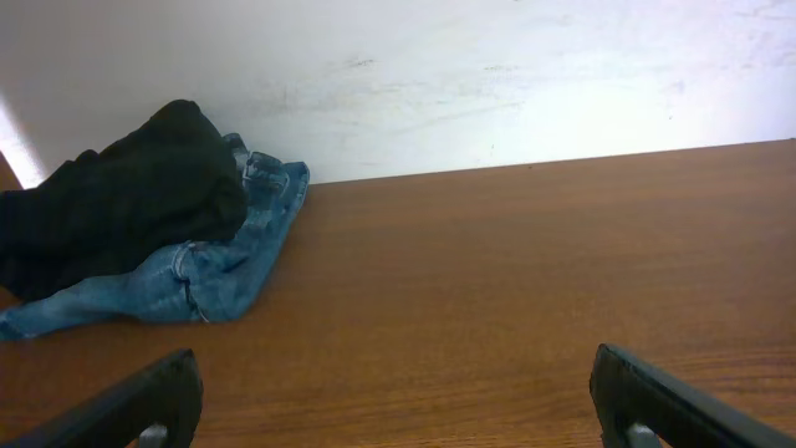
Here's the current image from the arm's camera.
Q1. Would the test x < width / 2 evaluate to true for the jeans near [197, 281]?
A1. yes

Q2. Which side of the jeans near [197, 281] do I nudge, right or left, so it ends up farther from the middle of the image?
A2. right

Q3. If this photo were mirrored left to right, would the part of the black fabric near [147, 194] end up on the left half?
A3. no

